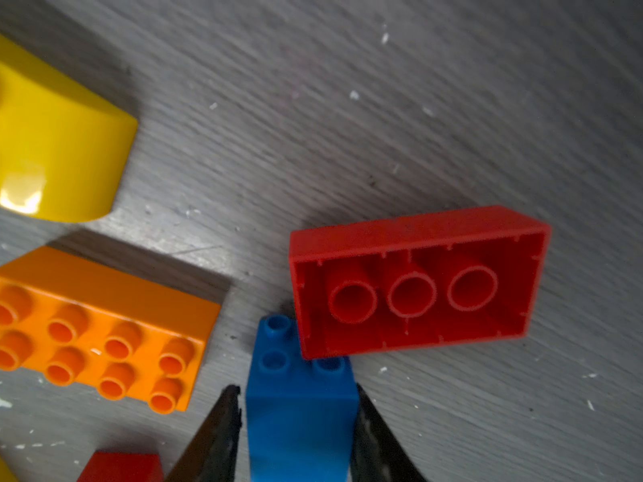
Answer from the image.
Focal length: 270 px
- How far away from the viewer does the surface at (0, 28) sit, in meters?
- 0.062 meters
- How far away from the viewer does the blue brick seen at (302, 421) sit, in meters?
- 0.078 meters
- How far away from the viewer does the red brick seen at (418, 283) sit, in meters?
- 0.078 meters
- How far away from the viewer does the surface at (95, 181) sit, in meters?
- 0.068 meters
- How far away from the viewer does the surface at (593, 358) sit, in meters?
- 0.113 meters
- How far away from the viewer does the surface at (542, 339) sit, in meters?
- 0.108 meters
